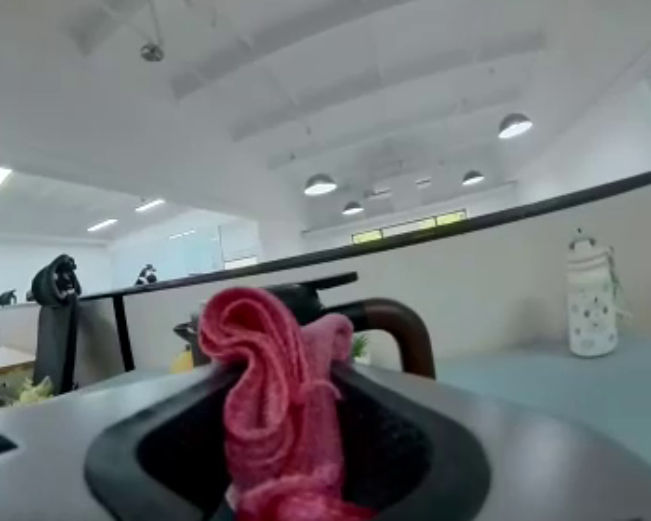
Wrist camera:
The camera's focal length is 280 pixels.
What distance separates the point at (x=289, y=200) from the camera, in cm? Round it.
641 cm
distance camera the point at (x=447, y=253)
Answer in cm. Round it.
52 cm
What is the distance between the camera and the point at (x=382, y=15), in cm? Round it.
254 cm
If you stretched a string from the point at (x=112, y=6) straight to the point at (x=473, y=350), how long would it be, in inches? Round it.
135 in
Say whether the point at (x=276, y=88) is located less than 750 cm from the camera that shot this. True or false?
True
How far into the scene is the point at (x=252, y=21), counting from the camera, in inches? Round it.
91 in
